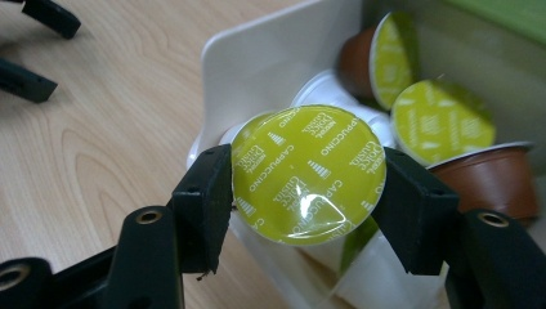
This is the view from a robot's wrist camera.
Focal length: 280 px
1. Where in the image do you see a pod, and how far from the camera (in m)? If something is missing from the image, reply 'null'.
column 309, row 174, 0.086 meters
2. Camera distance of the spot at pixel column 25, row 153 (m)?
Roughly 0.198 meters from the viewpoint.
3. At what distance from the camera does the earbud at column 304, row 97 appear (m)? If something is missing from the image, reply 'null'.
null
